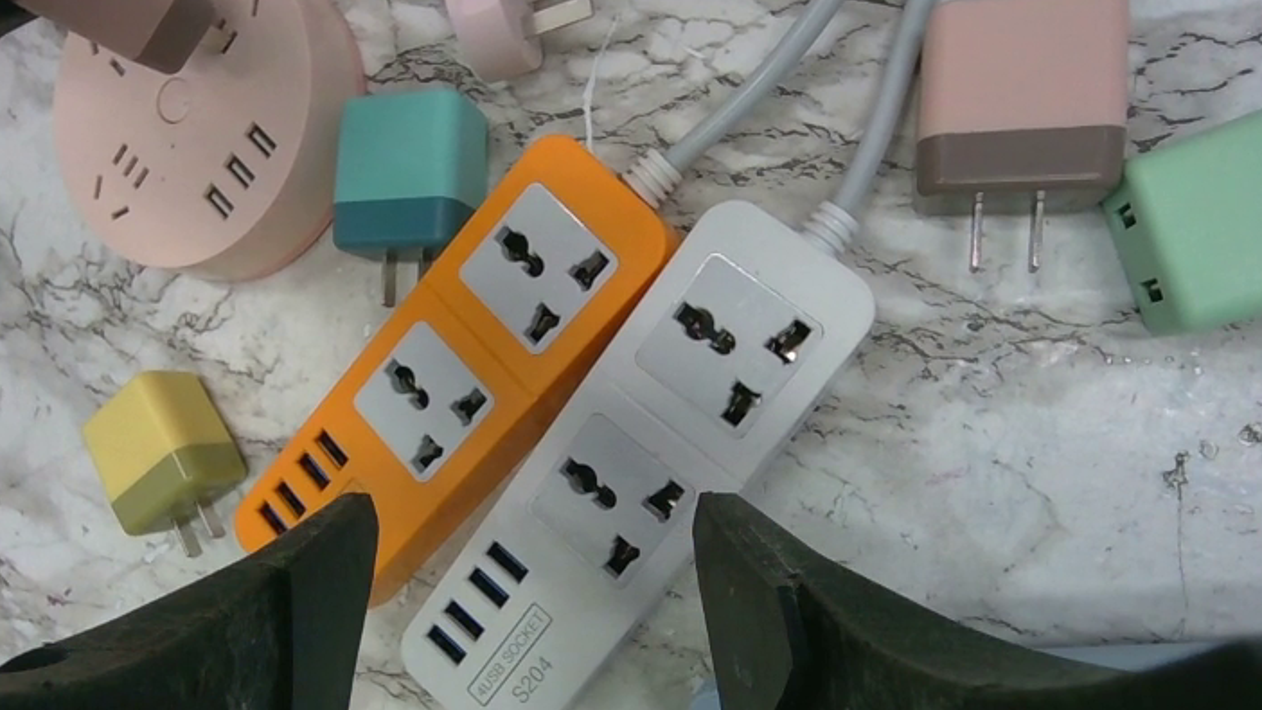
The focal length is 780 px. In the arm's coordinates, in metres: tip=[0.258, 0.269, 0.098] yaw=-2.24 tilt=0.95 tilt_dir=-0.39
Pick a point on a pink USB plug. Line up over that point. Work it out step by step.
Pink USB plug: pixel (506, 31)
Going straight down, the gripper lands at: (617, 489)
Error right in the picture ≈ -0.029 m
Error up in the picture ≈ 0.122 m
Picture right, in the arm's axes = (cos(yaw), sin(yaw)) = (cos(-2.24), sin(-2.24)) = (-0.620, -0.784)
Picture up, in the arm's axes = (-sin(yaw), cos(yaw)) = (0.784, -0.620)
Move = error right × picture right + error up × picture up = -0.029 × (-0.620, -0.784) + 0.122 × (0.784, -0.620) = (0.114, -0.053) m
New position = tip + move = (0.258, 0.269) + (0.114, -0.053) = (0.372, 0.216) m
Length of the move = √(0.114² + (-0.053)²) = 0.126 m
Lined up already (within 0.02 m)? 0.126 ≥ 0.02, so no
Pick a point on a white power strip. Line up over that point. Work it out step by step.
White power strip: pixel (748, 322)
Going straight down, the gripper lands at: (617, 489)
Error right in the picture ≈ 0.033 m
Error up in the picture ≈ 0.040 m
Picture right, in the arm's axes = (cos(yaw), sin(yaw)) = (cos(-2.24), sin(-2.24)) = (-0.620, -0.784)
Picture up, in the arm's axes = (-sin(yaw), cos(yaw)) = (0.784, -0.620)
Move = error right × picture right + error up × picture up = 0.033 × (-0.620, -0.784) + 0.040 × (0.784, -0.620) = (0.011, -0.051) m
New position = tip + move = (0.258, 0.269) + (0.011, -0.051) = (0.269, 0.218) m
Length of the move = √(0.011² + (-0.051)²) = 0.052 m
Lined up already (within 0.02 m)? 0.052 ≥ 0.02, so no
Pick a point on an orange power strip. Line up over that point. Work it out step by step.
Orange power strip: pixel (435, 412)
Going straight down, the gripper lands at: (617, 489)
Error right in the picture ≈ -0.053 m
Error up in the picture ≈ 0.020 m
Picture right, in the arm's axes = (cos(yaw), sin(yaw)) = (cos(-2.24), sin(-2.24)) = (-0.620, -0.784)
Picture up, in the arm's axes = (-sin(yaw), cos(yaw)) = (0.784, -0.620)
Move = error right × picture right + error up × picture up = -0.053 × (-0.620, -0.784) + 0.020 × (0.784, -0.620) = (0.049, 0.029) m
New position = tip + move = (0.258, 0.269) + (0.049, 0.029) = (0.307, 0.298) m
Length of the move = √(0.049² + 0.029²) = 0.057 m
Lined up already (within 0.02 m)? 0.057 ≥ 0.02, so no
